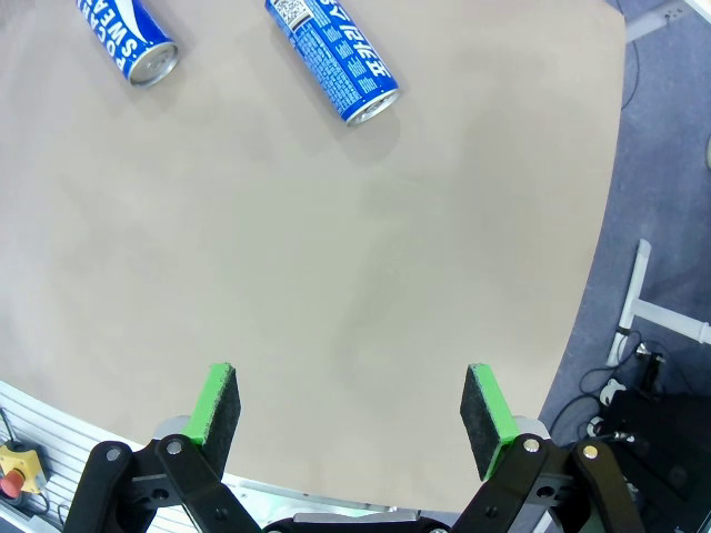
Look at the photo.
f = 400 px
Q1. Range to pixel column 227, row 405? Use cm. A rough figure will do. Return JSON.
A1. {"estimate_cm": 12}

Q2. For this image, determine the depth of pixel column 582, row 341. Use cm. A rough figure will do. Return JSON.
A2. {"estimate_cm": 131}

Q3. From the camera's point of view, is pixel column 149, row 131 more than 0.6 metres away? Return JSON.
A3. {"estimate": false}

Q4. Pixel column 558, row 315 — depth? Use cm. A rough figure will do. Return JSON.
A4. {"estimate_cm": 36}

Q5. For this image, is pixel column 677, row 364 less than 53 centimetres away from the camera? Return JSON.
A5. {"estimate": false}

